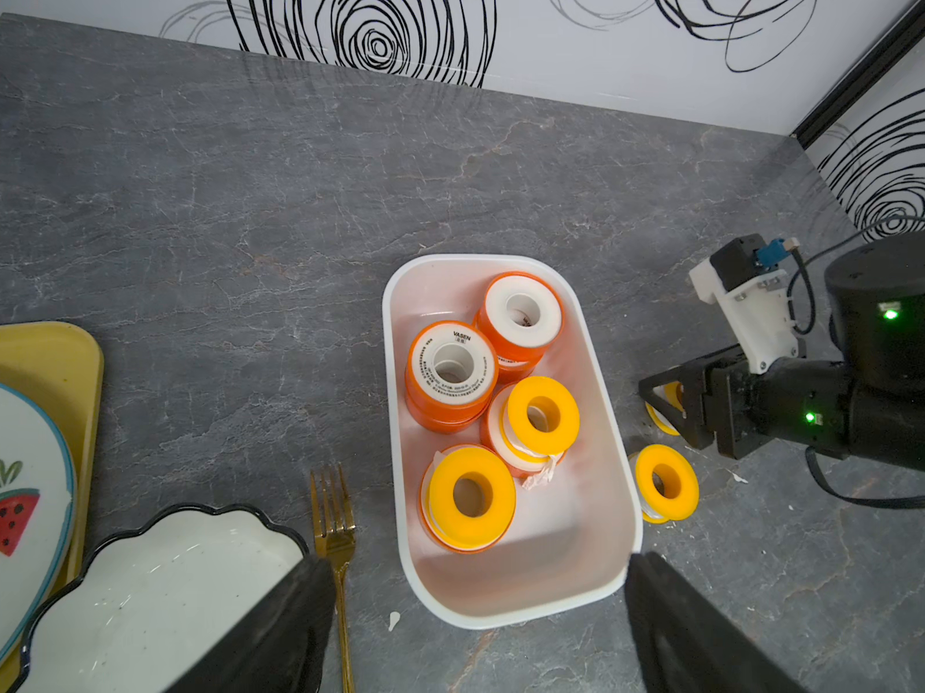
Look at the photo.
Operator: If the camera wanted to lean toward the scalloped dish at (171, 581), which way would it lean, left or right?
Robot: left
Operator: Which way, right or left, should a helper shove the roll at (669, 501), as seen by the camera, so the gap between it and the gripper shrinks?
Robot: left
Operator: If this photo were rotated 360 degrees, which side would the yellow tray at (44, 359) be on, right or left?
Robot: left
